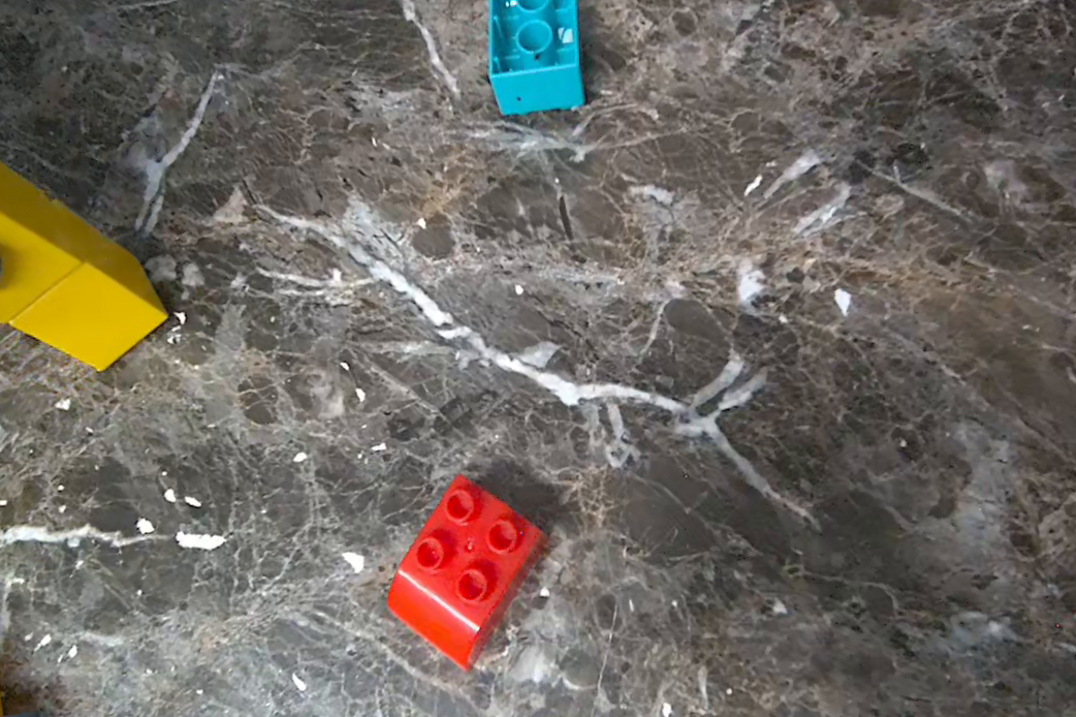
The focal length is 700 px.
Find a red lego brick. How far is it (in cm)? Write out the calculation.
Pixel: (474, 552)
Opposite edges: (423, 636), (504, 504)
Size in the image = √((504 − 423)² + (636 − 504)²) = 155 px
True size ≈ 4.6 cm
Depth = focal length × true size ÷ size in the image = 700 × 4.6 ÷ 155 = 20.8 cm
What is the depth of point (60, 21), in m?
0.309
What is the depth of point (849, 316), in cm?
23.1
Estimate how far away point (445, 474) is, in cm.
23.9
